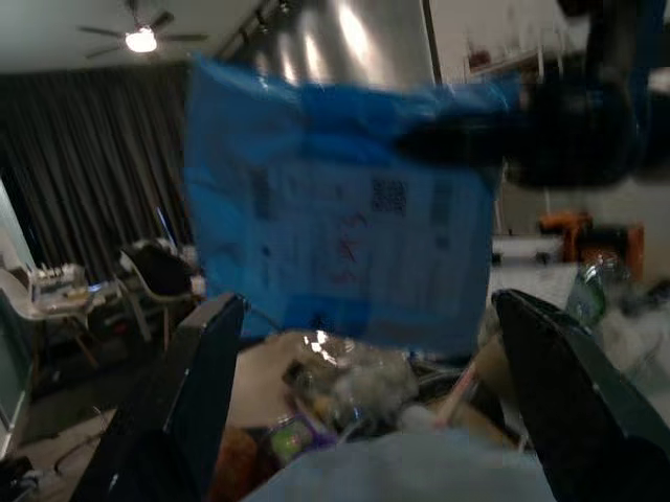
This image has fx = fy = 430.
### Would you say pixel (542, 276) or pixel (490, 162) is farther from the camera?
Pixel (542, 276).

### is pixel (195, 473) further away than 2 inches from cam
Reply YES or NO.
YES.

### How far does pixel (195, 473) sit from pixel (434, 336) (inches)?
Approx. 9.9 inches.

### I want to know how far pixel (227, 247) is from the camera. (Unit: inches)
Approx. 11.9 inches.

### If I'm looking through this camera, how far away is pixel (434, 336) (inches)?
Approx. 11.9 inches.

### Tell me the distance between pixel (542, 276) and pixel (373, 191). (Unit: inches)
Approx. 16.0 inches.

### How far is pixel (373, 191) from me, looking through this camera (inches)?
Approx. 10.7 inches.

